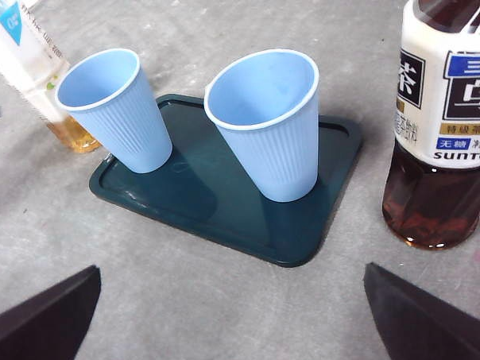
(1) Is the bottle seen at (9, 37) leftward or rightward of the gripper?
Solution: left
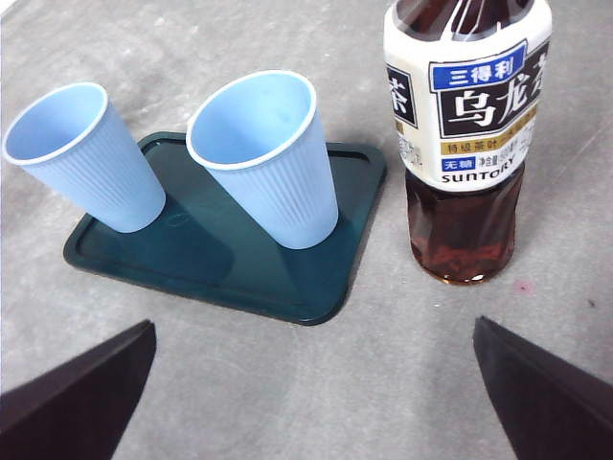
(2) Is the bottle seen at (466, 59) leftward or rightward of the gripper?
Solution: right
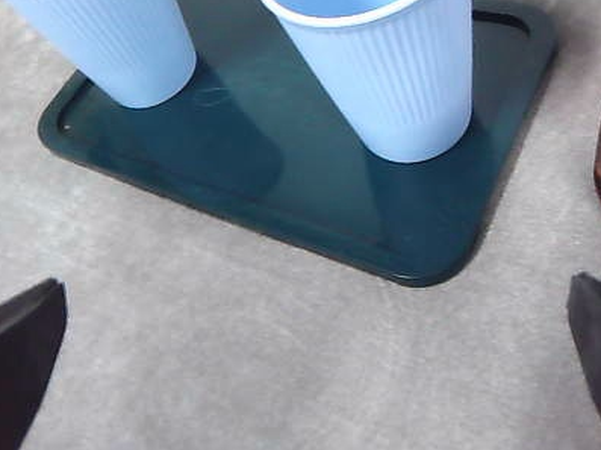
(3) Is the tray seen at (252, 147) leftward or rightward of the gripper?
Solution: left
